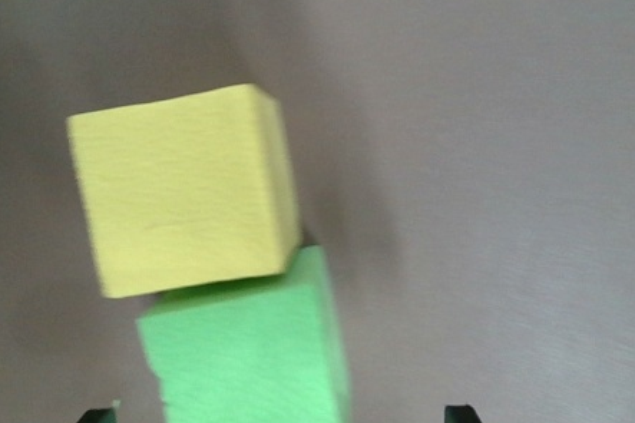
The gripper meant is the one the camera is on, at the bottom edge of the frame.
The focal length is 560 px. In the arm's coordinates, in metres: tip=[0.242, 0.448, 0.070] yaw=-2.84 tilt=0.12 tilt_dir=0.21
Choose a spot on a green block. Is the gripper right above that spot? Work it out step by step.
Green block: at (247, 385)
Where the gripper would land: (289, 392)
Offset right in the image ≈ -0.014 m
Offset up in the image ≈ 0.003 m
Image right, in the arm's axes = (cos(yaw), sin(yaw)) = (cos(-2.84), sin(-2.84)) = (-0.955, -0.297)
Image up, in the arm's axes = (-sin(yaw), cos(yaw)) = (0.297, -0.955)
Move = offset right × image right + offset up × image up = -0.014 × (-0.955, -0.297) + 0.003 × (0.297, -0.955) = (0.014, 0.001) m
New position = tip + move = (0.242, 0.448) + (0.014, 0.001) = (0.256, 0.449) m
Distance to move = √(0.014² + 0.001²) = 0.014 m
Lined up (within 0.02 m)? 0.014 < 0.02, so yes
